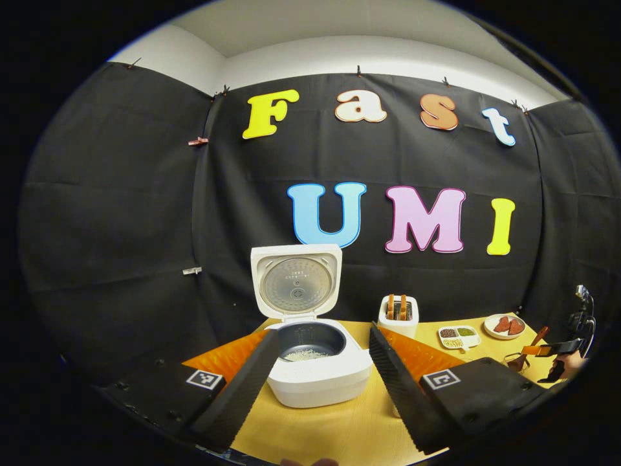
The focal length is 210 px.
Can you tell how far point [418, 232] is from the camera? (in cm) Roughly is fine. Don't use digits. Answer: seventy-seven centimetres
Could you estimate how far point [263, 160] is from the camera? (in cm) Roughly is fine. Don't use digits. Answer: eighty-nine centimetres
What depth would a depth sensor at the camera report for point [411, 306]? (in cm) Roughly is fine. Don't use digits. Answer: fifty-eight centimetres
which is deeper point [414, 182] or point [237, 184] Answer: point [237, 184]
